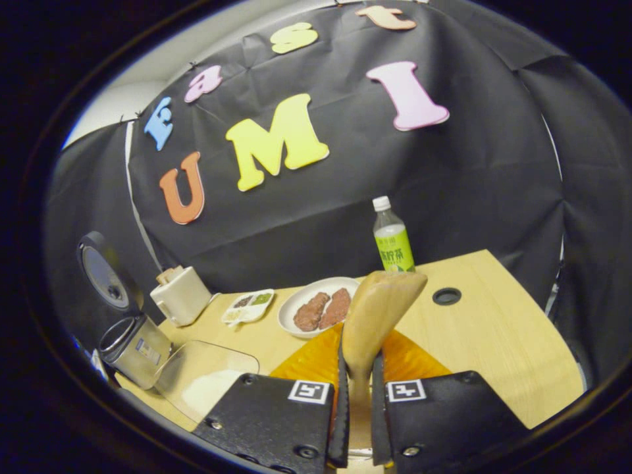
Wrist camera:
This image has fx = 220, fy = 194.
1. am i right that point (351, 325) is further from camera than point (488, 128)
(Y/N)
N.
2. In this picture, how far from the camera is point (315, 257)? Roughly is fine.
Approximately 68 cm.
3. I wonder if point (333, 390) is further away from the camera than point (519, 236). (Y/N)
N.
